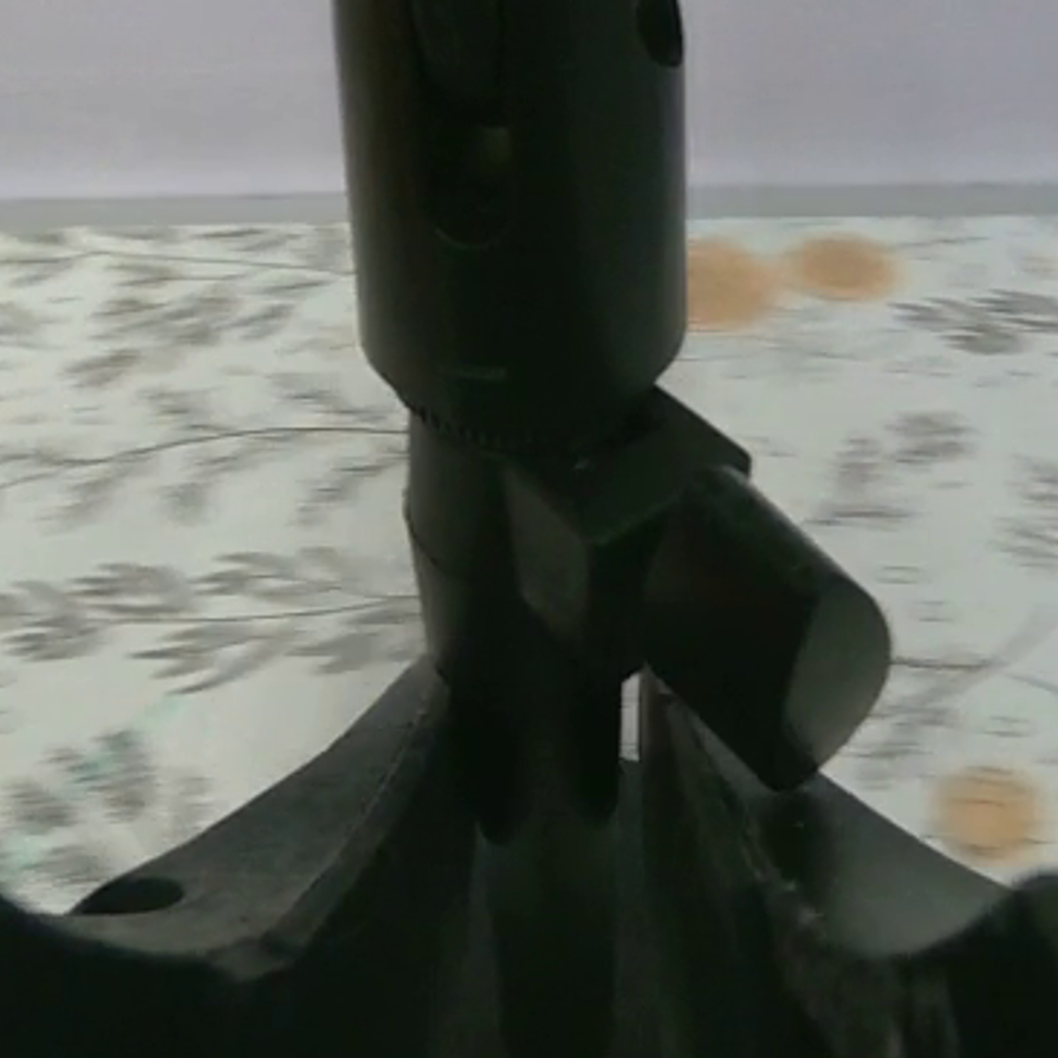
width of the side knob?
0.020 m

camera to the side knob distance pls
0.085 m

